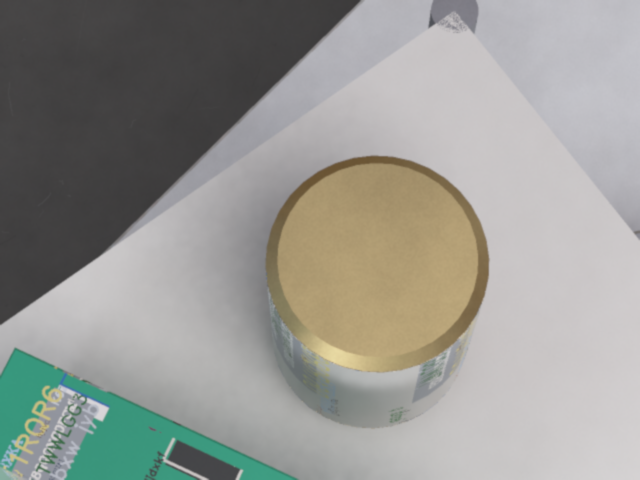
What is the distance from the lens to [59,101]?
2010 millimetres

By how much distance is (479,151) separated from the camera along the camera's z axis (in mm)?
802

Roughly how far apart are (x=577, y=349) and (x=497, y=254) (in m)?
0.048

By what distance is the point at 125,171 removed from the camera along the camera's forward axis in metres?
1.991

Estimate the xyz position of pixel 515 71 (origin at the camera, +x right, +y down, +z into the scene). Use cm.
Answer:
(11.7, -10.1, 122.9)

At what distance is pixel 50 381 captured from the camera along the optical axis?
686mm

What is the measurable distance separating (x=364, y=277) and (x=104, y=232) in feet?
4.327

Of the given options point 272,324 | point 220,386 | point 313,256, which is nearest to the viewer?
point 313,256

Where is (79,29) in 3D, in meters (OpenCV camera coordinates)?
(-0.237, -0.208, 2.030)

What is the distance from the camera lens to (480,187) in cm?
79.8

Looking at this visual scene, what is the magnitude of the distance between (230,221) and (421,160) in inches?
3.07

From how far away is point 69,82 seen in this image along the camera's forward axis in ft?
6.612

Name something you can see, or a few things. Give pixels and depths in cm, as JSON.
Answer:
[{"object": "can", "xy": [374, 289], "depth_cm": 67.3}]

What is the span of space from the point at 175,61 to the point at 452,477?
4.250 ft

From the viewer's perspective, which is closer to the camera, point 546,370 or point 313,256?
point 313,256

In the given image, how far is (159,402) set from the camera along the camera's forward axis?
77.5cm

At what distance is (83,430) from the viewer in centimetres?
68.1

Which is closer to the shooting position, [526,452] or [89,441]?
[89,441]
